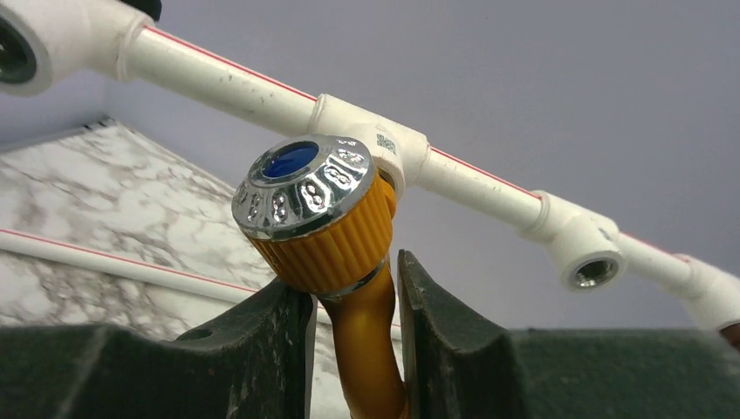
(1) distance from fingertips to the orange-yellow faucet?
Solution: 0.064 meters.
